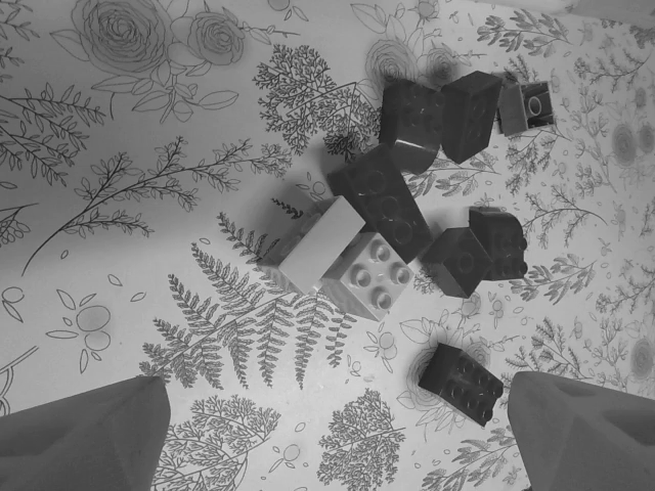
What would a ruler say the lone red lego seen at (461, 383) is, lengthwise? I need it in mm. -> 51 mm
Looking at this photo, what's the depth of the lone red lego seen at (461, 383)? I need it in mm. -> 243 mm
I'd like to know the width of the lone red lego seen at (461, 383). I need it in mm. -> 31 mm
